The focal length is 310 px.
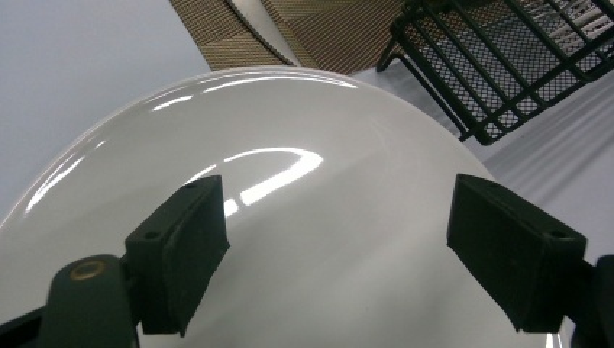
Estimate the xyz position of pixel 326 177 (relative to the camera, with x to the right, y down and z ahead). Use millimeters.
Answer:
(10, 2, 149)

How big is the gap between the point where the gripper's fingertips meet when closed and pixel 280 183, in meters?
0.039

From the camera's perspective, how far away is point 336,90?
15.0cm

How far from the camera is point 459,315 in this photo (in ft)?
0.428

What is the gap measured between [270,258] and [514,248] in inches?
3.52

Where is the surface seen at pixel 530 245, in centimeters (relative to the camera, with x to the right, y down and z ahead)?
(4.7, 1.5, 6.5)

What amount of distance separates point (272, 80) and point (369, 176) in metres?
0.064

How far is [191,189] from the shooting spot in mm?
87

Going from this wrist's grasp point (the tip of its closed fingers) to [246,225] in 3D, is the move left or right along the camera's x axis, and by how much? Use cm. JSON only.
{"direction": "left", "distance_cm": 3.6}

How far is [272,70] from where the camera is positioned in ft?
0.469

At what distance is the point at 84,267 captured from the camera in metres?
0.063

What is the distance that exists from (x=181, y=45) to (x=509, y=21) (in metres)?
0.236

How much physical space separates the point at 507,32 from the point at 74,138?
0.926ft

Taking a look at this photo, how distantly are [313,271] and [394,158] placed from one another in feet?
0.217

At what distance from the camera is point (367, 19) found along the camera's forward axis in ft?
0.674

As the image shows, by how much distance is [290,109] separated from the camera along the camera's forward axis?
14.8 cm

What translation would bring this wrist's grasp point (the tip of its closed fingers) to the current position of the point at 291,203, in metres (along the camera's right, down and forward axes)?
(-0.017, 0.007, 0.029)

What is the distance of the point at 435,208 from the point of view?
14.7 centimetres

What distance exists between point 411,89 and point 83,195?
0.568ft

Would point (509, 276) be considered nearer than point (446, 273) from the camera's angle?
Yes

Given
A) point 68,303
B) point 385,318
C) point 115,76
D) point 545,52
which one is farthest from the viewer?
point 545,52

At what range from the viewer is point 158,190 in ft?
0.420

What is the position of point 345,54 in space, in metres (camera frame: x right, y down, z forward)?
(0.024, -0.072, 0.188)

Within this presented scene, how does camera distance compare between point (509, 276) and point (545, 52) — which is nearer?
point (509, 276)

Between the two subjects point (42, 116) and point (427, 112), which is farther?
point (427, 112)

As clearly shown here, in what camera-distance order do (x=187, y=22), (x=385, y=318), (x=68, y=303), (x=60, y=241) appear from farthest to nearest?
1. (x=187, y=22)
2. (x=385, y=318)
3. (x=60, y=241)
4. (x=68, y=303)

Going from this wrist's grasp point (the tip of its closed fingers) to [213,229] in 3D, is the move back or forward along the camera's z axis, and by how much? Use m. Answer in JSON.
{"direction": "back", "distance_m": 0.024}
